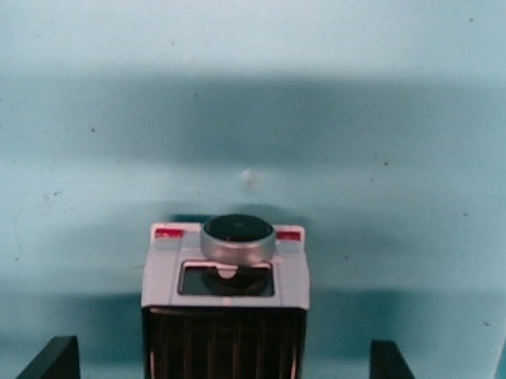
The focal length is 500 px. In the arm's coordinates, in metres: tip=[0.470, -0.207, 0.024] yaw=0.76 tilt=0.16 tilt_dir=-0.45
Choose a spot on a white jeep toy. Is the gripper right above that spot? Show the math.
White jeep toy: pixel (227, 339)
Going straight down, the gripper lands at: (229, 353)
Offset right in the image ~ 0.000 m
Offset up in the image ~ 0.023 m
Image right, in the arm's axes = (cos(yaw), sin(yaw)) = (cos(0.76), sin(0.76)) = (0.725, 0.689)
Image up, in the arm's axes = (-sin(yaw), cos(yaw)) = (-0.689, 0.725)
Move = offset right * image right + offset up * image up = 0.000 * (0.725, 0.689) + 0.023 * (-0.689, 0.725) = (-0.016, 0.017) m
Target = tip + move = (0.470, -0.207) + (-0.016, 0.017) = (0.454, -0.190) m
Distance to move = sqrt((-0.016)**2 + 0.017**2) = 0.023 m
Lined up (within 0.02 m)? 0.023 >= 0.02, so no
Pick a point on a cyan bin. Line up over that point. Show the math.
Cyan bin: pixel (234, 53)
Going straight down, the gripper lands at: (229, 353)
Offset right in the image ~ 0.005 m
Offset up in the image ~ 0.095 m
Image right, in the arm's axes = (cos(yaw), sin(yaw)) = (cos(0.76), sin(0.76)) = (0.725, 0.689)
Image up, in the arm's axes = (-sin(yaw), cos(yaw)) = (-0.689, 0.725)
Move = offset right * image right + offset up * image up = 0.005 * (0.725, 0.689) + 0.095 * (-0.689, 0.725) = (-0.062, 0.072) m
Target = tip + move = (0.470, -0.207) + (-0.062, 0.072) = (0.408, -0.135) m
Distance to move = sqrt((-0.062)**2 + 0.072**2) = 0.095 m
Lined up before moving (within 0.02 m)? 0.095 >= 0.02, so no
